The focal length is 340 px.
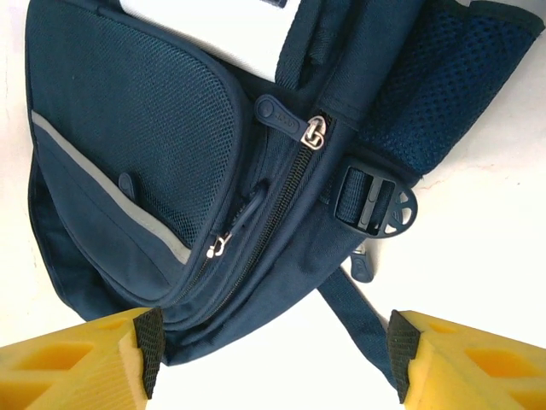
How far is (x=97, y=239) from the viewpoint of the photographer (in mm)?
237

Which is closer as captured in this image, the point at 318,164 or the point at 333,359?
the point at 318,164

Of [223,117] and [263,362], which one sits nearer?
[223,117]

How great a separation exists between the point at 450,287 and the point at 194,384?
242 mm

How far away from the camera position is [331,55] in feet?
0.488

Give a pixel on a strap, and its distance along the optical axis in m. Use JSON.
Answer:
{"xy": [358, 320], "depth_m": 0.212}

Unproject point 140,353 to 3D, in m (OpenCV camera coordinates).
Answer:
(-0.031, 0.036, 0.080)

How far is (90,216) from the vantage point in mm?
240

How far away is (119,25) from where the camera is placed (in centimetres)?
18.7

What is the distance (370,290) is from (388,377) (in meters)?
0.053

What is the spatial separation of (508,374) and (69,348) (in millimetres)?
89

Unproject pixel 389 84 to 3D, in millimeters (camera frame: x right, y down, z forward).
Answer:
(53, -53, 148)

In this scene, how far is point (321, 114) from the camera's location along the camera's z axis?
5.95 inches

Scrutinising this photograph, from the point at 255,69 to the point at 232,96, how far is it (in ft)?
0.058

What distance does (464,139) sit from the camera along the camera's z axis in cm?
17.2

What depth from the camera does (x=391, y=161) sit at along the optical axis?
0.489 feet

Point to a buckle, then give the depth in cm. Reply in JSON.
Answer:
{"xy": [375, 205], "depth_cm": 15.0}

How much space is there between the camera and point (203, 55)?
158 mm

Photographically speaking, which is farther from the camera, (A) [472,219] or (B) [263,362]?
(B) [263,362]
